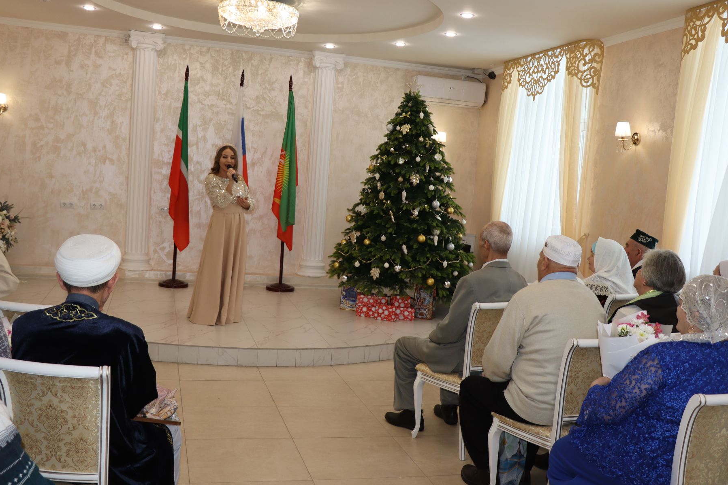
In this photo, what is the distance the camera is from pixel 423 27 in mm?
6873

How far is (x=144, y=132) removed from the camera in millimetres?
7882

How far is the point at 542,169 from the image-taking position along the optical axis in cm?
746

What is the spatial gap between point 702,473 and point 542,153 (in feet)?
18.4

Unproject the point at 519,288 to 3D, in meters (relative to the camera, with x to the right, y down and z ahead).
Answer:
(0.96, 0.29, 3.90)

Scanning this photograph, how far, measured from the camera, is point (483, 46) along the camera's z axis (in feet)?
24.2

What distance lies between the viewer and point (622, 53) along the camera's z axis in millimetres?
6329

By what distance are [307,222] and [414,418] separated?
4.67 metres

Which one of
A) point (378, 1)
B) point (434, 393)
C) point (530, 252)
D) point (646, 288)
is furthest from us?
point (530, 252)

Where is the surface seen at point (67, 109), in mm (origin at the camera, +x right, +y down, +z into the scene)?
(-3695, -1661, 7816)

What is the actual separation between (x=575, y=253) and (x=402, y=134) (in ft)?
12.4

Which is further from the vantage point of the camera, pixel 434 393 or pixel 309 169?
pixel 309 169

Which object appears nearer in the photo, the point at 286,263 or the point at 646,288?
the point at 646,288

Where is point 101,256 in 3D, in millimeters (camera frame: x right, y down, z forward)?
(-913, 48, 2184)

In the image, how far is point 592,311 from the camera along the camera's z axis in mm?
3093

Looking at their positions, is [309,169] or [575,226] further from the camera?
[309,169]

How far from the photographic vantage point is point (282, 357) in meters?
5.37

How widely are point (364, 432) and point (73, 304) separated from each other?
2425mm

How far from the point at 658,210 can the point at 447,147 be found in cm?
375

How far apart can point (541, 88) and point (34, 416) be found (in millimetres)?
6746

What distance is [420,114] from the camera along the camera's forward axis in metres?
6.77

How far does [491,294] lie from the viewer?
380cm

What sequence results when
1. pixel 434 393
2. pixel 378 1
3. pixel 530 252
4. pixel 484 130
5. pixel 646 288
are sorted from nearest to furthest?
pixel 646 288 → pixel 434 393 → pixel 378 1 → pixel 530 252 → pixel 484 130
